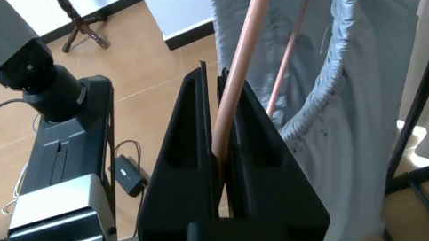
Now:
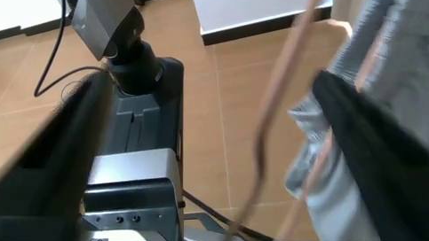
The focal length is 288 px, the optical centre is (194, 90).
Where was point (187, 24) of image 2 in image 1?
[150, 32]
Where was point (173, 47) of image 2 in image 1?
[140, 57]
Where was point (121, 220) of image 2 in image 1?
out of view
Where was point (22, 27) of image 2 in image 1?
out of view
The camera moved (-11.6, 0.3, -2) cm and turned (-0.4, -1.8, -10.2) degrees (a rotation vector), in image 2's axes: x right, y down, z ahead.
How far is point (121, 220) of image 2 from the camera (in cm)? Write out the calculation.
In image 1: out of view, so can't triangulate
Depth by eye: about 40.2 cm
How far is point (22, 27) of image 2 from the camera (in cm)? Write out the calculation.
In image 1: out of view, so can't triangulate
Depth by eye: about 254.7 cm
